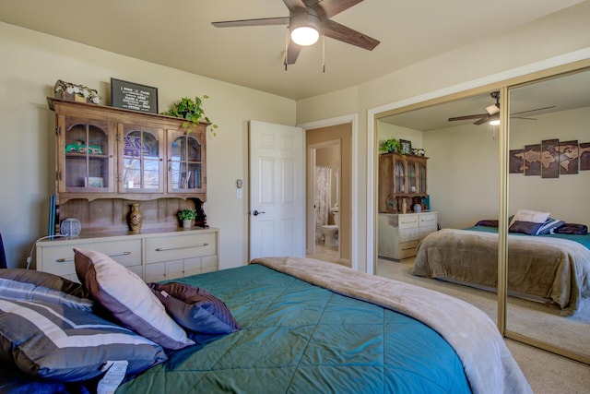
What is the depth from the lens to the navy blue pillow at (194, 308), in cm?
111.1
